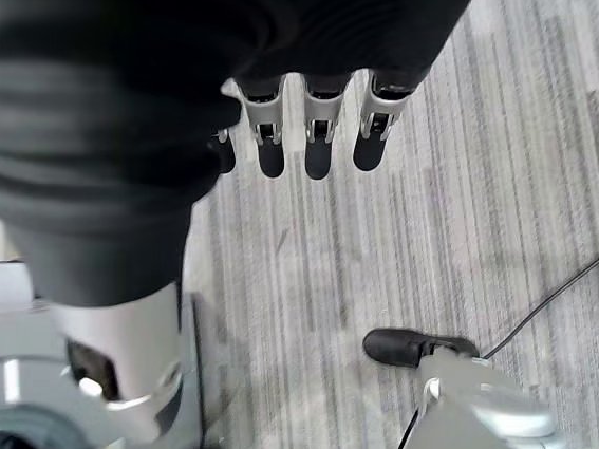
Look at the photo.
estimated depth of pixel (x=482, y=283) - 22.9 inches.
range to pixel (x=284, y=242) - 26.7 inches.
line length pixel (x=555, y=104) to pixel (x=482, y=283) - 12.5 inches.
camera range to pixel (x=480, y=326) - 22.6 inches.
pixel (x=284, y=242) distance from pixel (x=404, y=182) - 10.0 inches.
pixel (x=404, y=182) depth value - 24.7 inches.
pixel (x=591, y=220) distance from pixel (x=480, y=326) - 9.4 inches.
